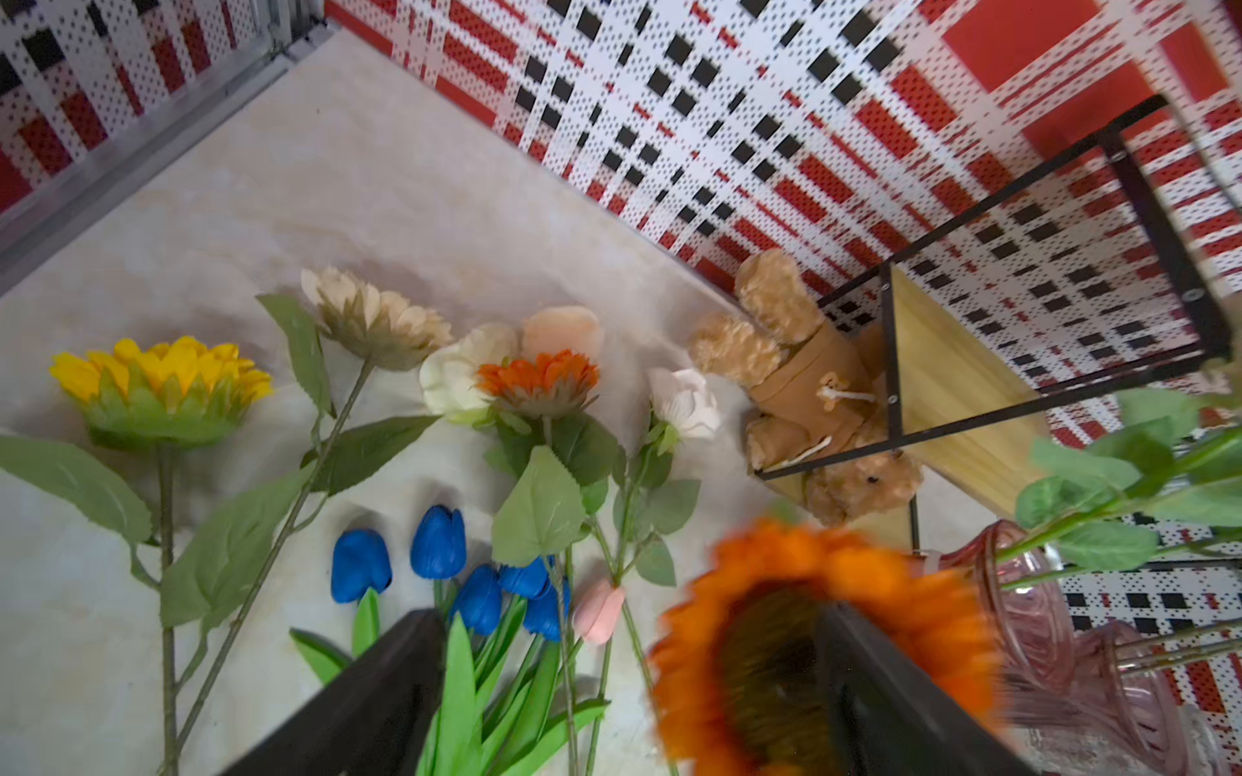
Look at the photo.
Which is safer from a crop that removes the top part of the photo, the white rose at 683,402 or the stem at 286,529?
the stem
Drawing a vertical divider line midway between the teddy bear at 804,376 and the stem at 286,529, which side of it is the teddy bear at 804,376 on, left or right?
right
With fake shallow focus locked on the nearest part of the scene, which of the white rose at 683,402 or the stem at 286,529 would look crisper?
the stem
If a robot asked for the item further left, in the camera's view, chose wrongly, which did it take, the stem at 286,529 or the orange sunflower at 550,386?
the orange sunflower
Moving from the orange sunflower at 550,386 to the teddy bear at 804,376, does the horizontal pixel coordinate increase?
yes
